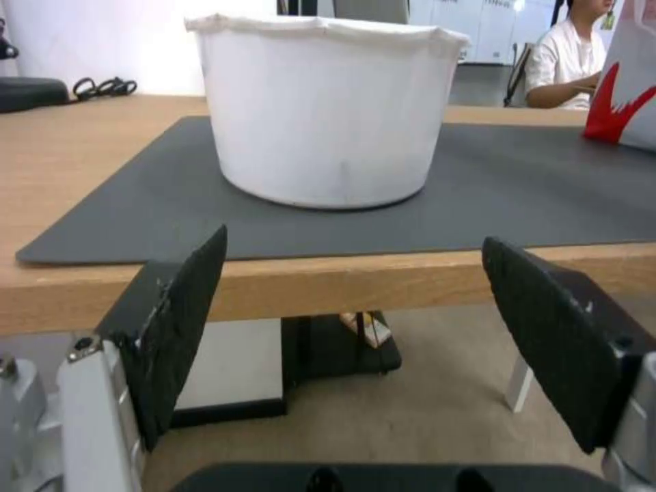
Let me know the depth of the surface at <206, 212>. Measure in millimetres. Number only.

250

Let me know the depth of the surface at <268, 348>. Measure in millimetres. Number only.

1023

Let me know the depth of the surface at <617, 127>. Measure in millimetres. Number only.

506

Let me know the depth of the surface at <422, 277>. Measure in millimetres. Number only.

225

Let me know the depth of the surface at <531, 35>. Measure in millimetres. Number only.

2912

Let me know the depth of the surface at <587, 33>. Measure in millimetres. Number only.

1956

